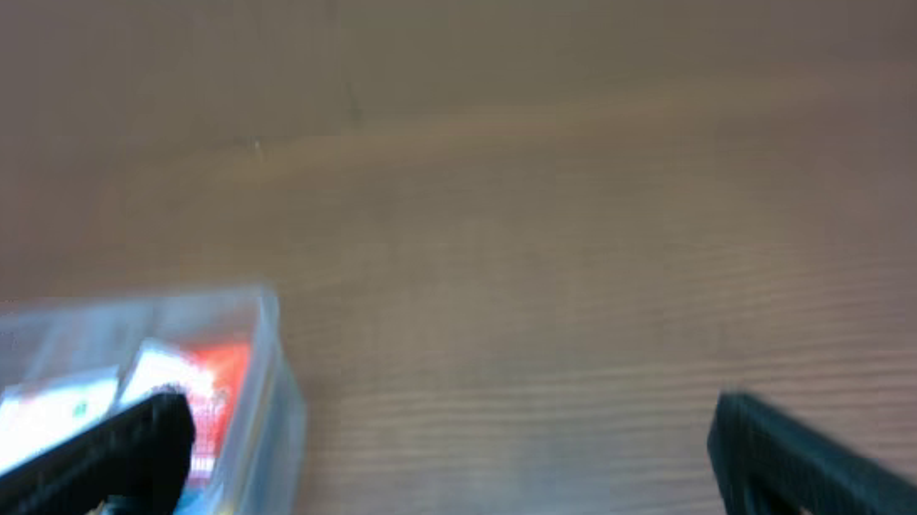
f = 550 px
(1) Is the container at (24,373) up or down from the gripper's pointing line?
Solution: You'd move down.
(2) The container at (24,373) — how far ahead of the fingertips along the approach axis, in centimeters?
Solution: Something like 21.3 cm.
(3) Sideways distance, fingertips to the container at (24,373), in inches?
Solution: Something like 11.1 in left.
